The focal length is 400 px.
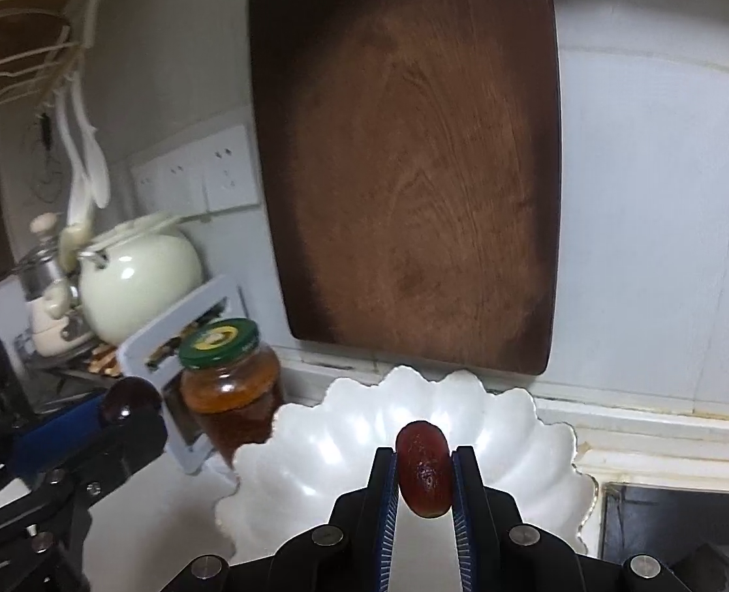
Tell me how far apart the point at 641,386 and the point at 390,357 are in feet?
0.842

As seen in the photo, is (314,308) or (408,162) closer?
(408,162)

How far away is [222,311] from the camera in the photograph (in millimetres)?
457

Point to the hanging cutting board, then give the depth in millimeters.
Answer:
(412,150), 294 millimeters

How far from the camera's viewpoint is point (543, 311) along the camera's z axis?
0.941 feet

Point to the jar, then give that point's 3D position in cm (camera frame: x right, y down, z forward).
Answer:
(230, 388), at (-12.0, 7.8, 33.7)

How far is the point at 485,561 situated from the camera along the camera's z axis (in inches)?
2.56

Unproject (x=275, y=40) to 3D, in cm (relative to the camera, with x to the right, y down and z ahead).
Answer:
(-8.9, -23.4, 30.9)

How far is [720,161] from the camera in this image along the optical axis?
200mm

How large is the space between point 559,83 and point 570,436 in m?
0.263

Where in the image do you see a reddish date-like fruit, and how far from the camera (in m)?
(425, 467), 0.106 m

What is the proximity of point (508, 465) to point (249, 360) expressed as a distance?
0.818 feet

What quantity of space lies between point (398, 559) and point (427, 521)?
42mm

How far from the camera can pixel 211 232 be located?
47.7 cm

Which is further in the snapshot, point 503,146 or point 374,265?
point 374,265

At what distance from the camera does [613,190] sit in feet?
0.838

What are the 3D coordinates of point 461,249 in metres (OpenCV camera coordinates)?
(0.074, -0.037, 0.305)

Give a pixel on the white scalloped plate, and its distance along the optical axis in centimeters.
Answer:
(314,456), 35.6 centimeters

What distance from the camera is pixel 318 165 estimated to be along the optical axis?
338mm

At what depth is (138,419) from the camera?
0.116 metres

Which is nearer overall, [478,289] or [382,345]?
[478,289]
